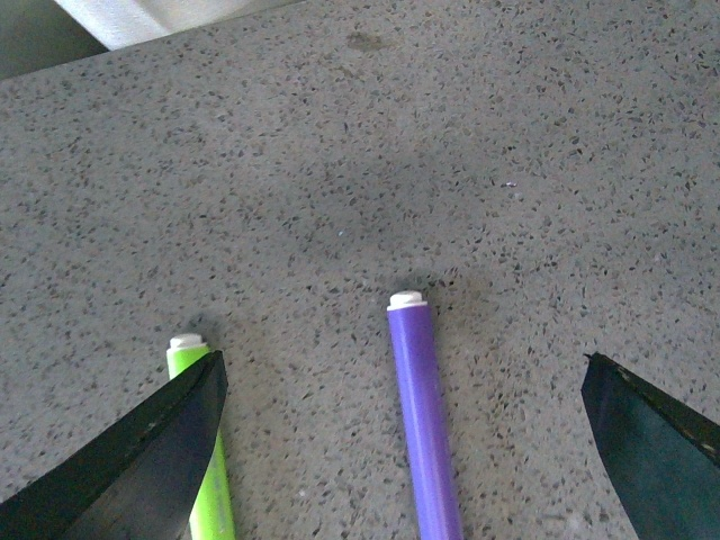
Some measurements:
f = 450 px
Which way, left or right in the camera view, would the purple pen seen at <422, 416> need to slide to close the horizontal gap with the lime-green marker seen at <219, 506>?
1: right
2: left
-> 2
Suppose the robot is aiming for the lime-green marker seen at <219, 506> but is positioned above the purple pen seen at <422, 416> by mistake. To fix this, should it move right or left?
1: right
2: left
-> 2
